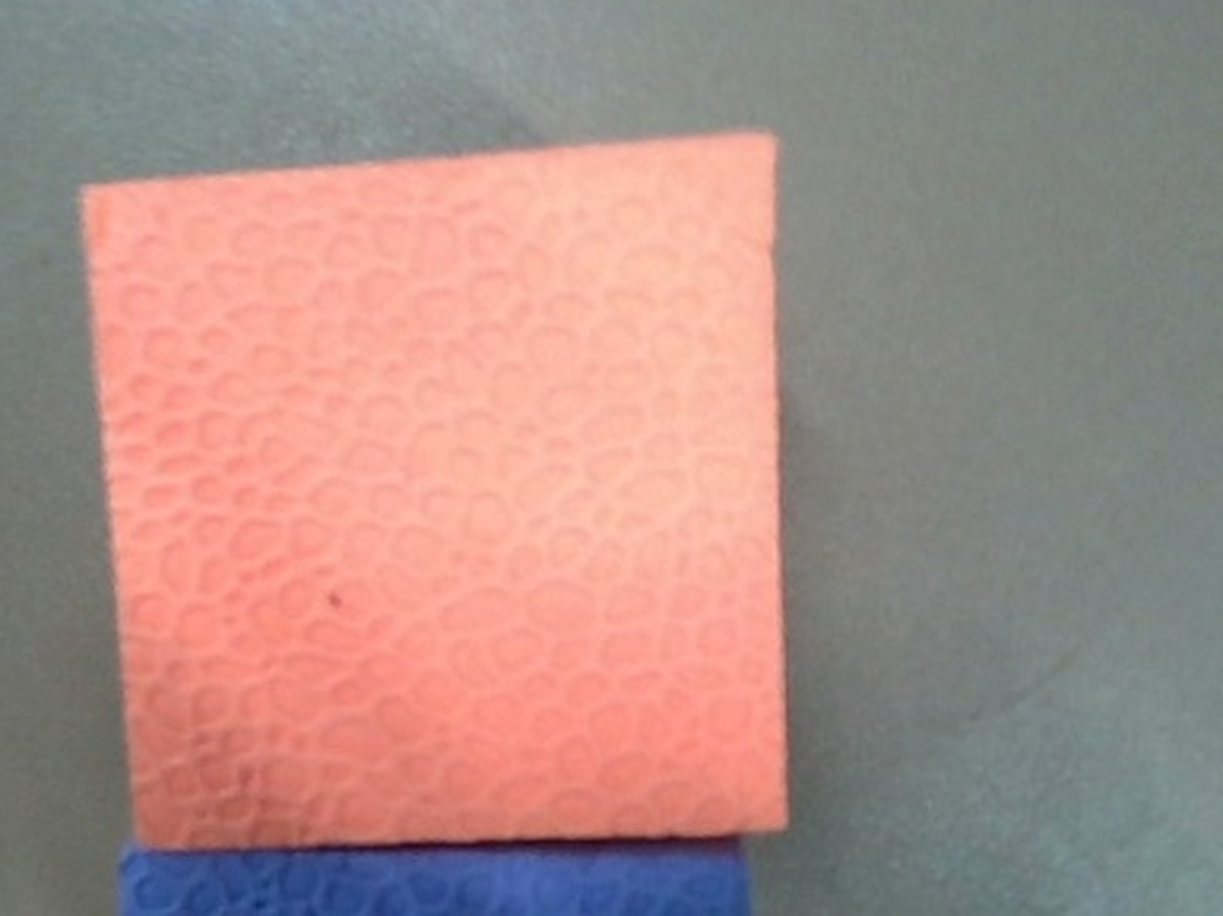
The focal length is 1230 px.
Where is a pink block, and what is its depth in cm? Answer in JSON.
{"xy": [448, 413], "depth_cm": 10.6}
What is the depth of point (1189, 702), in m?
0.16
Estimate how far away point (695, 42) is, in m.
0.16
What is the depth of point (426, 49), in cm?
16.1
